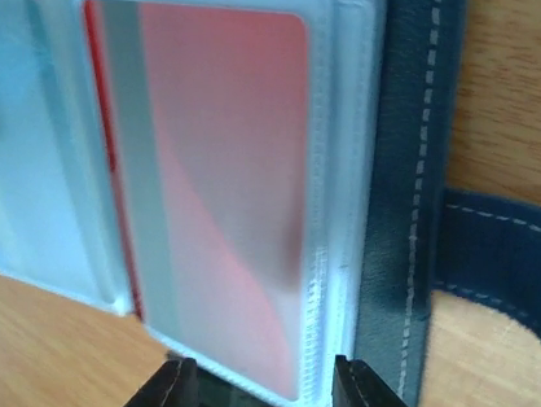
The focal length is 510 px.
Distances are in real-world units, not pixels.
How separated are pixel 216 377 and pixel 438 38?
0.118m

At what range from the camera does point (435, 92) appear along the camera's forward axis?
79 millimetres

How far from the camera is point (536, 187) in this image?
0.267 feet

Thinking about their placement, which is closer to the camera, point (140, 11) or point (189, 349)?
point (140, 11)

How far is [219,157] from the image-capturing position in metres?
0.098

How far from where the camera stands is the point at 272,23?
8.0cm

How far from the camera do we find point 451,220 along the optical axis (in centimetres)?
8.9

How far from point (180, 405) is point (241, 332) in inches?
1.46

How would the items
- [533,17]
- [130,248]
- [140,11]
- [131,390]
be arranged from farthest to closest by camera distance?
[131,390]
[130,248]
[140,11]
[533,17]

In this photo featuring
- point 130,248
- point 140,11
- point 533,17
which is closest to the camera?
point 533,17

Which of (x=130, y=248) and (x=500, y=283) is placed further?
(x=130, y=248)

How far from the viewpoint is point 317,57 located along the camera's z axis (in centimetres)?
7.8

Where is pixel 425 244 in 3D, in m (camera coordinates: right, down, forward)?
(0.027, 0.007, 0.091)

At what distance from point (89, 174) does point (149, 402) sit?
0.066m

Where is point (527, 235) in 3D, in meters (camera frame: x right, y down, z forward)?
(0.041, 0.005, 0.082)

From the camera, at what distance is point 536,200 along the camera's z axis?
8.2cm

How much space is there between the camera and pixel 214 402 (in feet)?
0.532

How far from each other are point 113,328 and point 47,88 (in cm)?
9.4

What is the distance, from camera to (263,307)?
109 millimetres

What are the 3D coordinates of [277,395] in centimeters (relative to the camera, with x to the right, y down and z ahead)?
(0.2, 4.6, 12.1)
